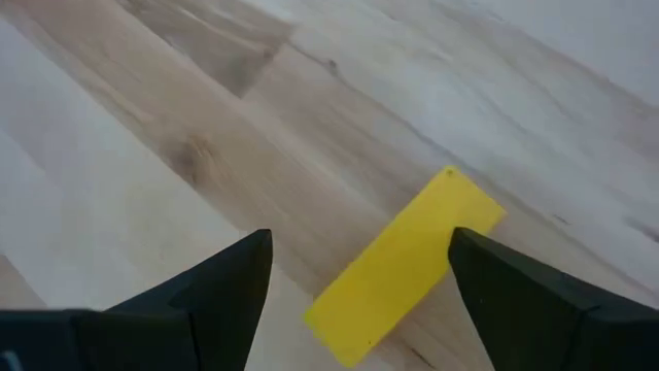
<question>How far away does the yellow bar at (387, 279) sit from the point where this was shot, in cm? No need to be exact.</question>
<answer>10 cm</answer>
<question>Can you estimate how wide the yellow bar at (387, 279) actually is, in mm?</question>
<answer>21 mm</answer>
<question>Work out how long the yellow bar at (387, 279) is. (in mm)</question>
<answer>64 mm</answer>
